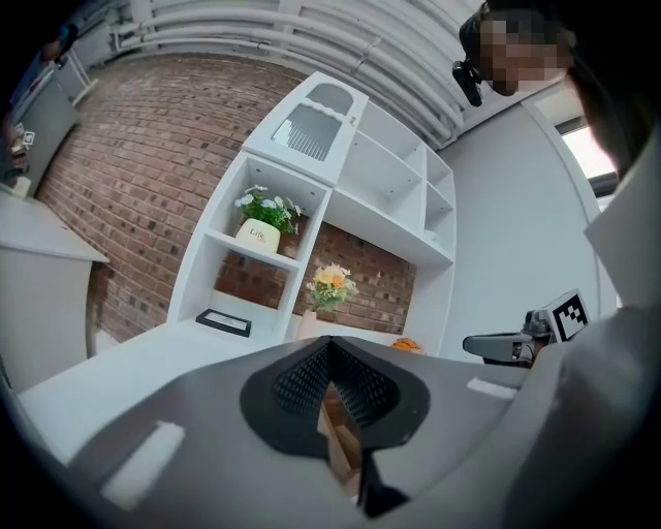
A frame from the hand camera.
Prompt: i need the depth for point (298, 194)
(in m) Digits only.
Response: 0.502

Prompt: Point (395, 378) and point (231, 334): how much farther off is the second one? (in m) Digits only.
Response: 0.311

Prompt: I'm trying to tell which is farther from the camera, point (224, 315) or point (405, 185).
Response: point (405, 185)

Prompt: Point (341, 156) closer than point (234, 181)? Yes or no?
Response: no

